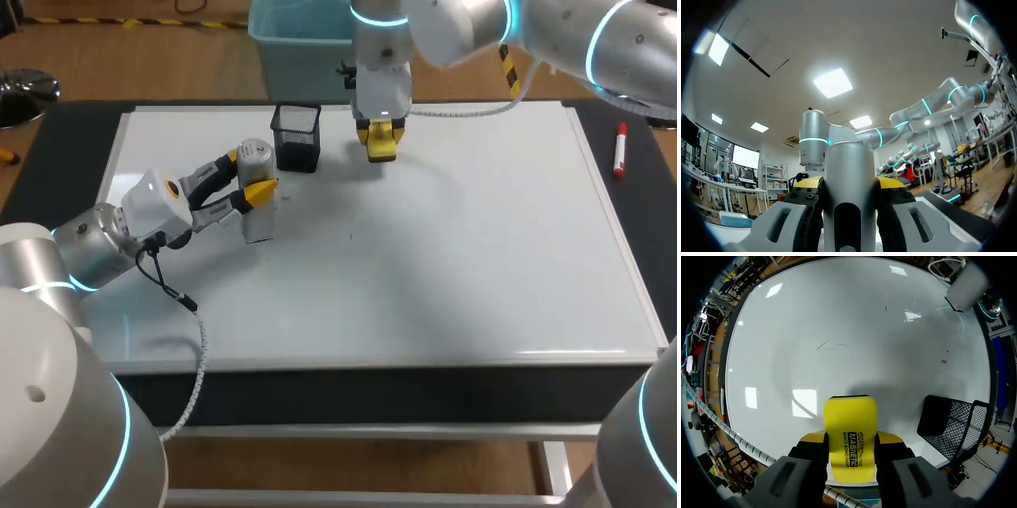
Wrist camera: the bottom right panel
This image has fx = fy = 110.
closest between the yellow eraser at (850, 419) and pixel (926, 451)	The yellow eraser at (850, 419)
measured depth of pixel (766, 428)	16 cm
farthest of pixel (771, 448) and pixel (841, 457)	Pixel (771, 448)
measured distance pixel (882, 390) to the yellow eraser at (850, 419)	8 cm
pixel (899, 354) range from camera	15 cm
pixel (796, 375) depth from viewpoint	16 cm
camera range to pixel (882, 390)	16 cm
